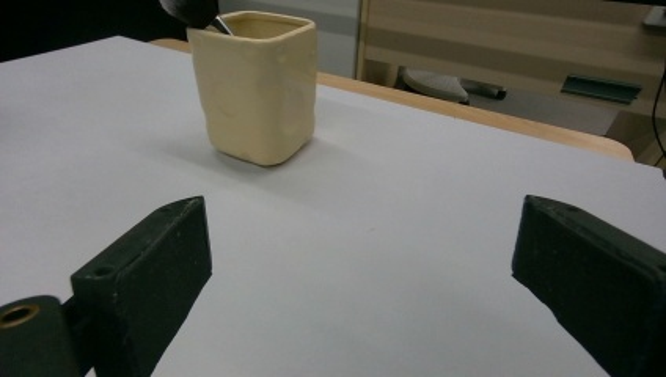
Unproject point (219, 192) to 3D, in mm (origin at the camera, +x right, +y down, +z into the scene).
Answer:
(-92, 4, 276)

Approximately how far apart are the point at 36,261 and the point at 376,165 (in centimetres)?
25.7

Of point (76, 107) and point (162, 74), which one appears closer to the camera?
point (76, 107)

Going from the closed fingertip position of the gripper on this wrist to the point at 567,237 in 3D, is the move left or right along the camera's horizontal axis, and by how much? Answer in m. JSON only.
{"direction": "right", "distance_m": 0.041}

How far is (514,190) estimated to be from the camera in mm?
291

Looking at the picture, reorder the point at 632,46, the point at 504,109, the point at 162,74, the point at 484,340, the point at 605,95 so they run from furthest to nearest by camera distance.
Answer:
the point at 504,109 → the point at 605,95 → the point at 632,46 → the point at 162,74 → the point at 484,340

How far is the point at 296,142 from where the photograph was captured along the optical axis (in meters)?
0.31

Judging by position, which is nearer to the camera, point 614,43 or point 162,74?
point 162,74

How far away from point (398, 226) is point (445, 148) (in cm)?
13.3

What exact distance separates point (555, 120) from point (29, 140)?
2118mm

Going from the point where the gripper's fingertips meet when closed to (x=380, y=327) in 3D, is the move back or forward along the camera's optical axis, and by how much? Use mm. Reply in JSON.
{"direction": "forward", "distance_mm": 75}

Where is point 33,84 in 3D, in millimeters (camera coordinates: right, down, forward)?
(-381, -133, 432)

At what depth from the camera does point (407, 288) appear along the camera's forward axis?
209 mm

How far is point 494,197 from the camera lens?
28.4 cm

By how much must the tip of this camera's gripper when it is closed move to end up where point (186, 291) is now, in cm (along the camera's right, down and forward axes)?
(-3.9, 1.5, -4.1)

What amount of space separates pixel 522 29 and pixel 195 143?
1260mm

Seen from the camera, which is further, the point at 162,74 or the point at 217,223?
the point at 162,74

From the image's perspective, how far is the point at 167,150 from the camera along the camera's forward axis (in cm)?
32.2

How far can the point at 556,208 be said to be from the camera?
7.7cm

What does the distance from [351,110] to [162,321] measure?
366mm

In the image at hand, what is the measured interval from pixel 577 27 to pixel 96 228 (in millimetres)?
1406

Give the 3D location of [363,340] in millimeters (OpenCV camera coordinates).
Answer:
(17, 81, 182)

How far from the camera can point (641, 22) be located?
1026 mm

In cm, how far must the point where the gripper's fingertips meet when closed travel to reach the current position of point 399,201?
16.9

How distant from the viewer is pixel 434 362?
0.17 metres

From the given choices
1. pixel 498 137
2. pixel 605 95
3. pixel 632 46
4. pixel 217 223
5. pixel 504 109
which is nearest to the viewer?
pixel 217 223

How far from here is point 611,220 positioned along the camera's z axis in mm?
265
